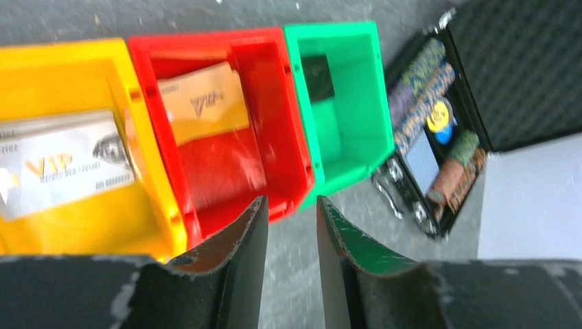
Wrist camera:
If this photo were rotated 90 degrees clockwise, would the gold card @ (202, 103) end up nearer the bottom or top? -> Top.
With a depth crop keeping only points farther than some threshold, which of the silver card @ (65, 164) or the small black card @ (318, 77) could be kept while the other is removed? -> The small black card.
In the camera's image, would moving the small black card @ (318, 77) straight to the right head it toward the silver card @ (65, 164)? -> No.
To guard the gold card @ (202, 103) against a sideways collision with the silver card @ (65, 164), on which side of the gold card @ (202, 103) should a bumper go, left or right? -> Left.
